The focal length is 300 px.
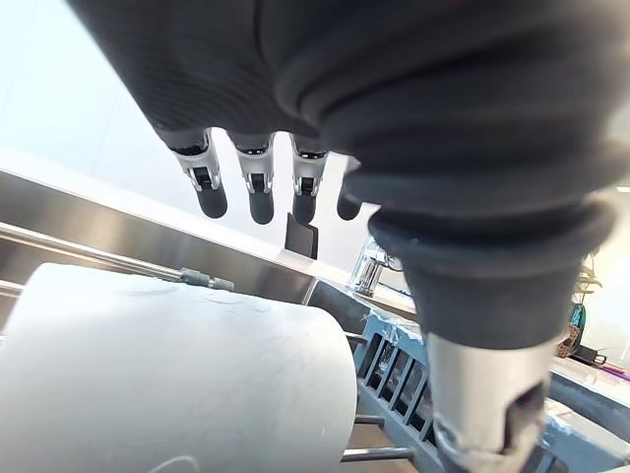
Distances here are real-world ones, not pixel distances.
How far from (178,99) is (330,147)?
4.2 cm

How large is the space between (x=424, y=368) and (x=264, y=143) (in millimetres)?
209

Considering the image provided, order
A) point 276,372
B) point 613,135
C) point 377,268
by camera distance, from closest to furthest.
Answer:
point 613,135, point 276,372, point 377,268

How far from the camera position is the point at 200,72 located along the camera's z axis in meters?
0.064

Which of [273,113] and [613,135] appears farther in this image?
[273,113]

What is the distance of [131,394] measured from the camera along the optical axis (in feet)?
0.240

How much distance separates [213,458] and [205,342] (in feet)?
0.101

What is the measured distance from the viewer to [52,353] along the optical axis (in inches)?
3.11

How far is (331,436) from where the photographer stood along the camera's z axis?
11.1cm

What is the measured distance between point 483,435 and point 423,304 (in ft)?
0.136

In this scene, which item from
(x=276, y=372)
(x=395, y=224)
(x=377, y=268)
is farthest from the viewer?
(x=377, y=268)

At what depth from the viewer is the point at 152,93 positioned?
0.073m

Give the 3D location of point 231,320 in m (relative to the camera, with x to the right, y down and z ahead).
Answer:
(-0.029, 0.024, 0.095)

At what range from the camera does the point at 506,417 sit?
79 millimetres

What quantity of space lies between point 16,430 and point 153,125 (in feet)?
0.295

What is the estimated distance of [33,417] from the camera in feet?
0.243

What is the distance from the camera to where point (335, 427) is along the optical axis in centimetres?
11.3

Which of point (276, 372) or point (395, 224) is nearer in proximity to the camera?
point (395, 224)

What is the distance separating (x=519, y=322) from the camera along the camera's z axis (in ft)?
0.210

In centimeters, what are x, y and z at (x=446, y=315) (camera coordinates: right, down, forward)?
(2.8, 1.6, 6.8)

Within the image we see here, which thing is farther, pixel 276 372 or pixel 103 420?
pixel 276 372

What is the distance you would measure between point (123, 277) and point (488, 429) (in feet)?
0.372

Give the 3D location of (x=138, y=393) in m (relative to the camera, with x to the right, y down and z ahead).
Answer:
(-0.046, 0.037, 0.074)
